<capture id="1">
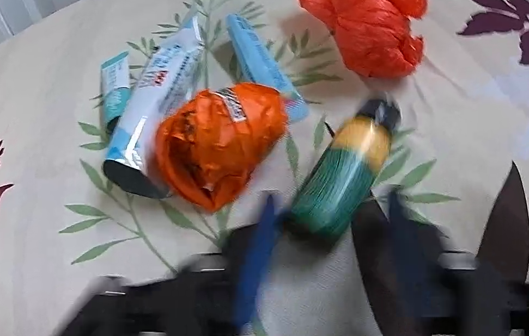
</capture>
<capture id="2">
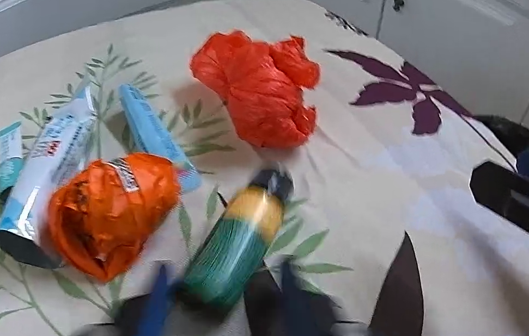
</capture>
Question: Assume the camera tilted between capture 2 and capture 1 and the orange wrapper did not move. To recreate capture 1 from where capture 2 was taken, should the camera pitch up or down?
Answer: Down.

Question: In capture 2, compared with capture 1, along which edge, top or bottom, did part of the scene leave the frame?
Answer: Bottom.

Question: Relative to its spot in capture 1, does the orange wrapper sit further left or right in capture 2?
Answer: Left.

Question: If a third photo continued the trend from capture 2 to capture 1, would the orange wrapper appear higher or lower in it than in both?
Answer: Higher.

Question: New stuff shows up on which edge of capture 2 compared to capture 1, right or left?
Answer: Right.

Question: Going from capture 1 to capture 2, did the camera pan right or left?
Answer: Right.

